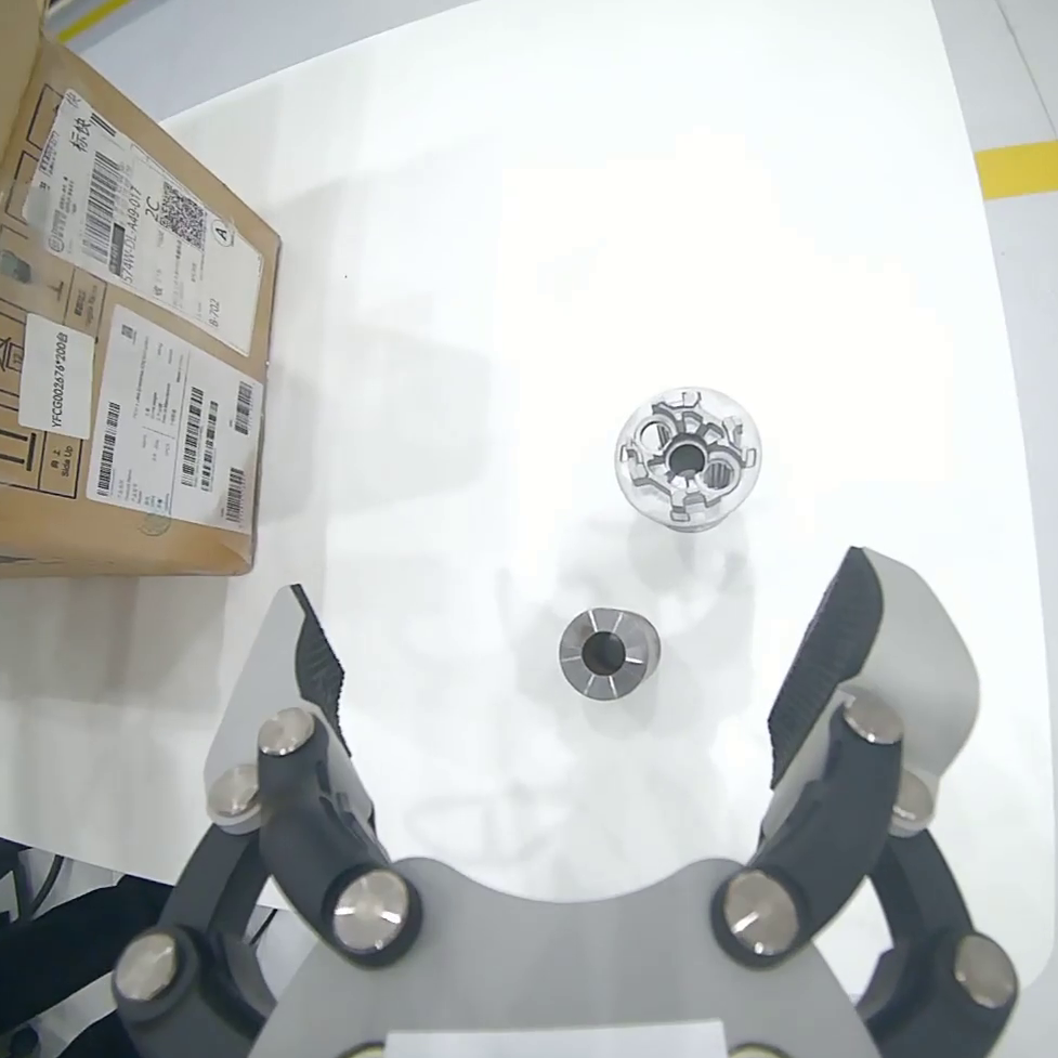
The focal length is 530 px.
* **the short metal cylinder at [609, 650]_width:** 0.05 meters
